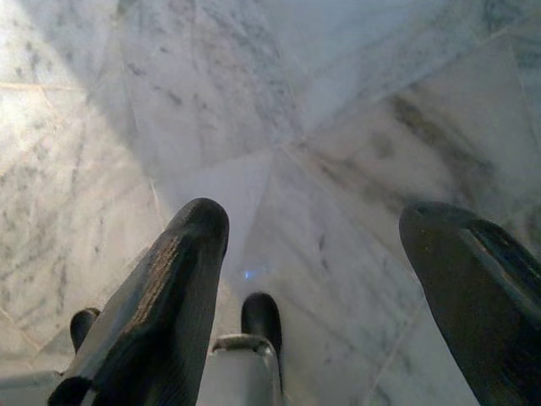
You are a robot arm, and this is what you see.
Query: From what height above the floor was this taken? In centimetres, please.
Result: 65.4
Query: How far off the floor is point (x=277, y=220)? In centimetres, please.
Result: 0.0
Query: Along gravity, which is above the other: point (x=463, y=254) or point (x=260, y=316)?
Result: point (x=463, y=254)
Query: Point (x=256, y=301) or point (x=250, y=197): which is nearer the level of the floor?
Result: point (x=250, y=197)
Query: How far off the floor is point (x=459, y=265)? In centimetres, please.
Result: 57.8
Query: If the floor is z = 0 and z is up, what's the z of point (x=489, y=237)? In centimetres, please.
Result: 58.2
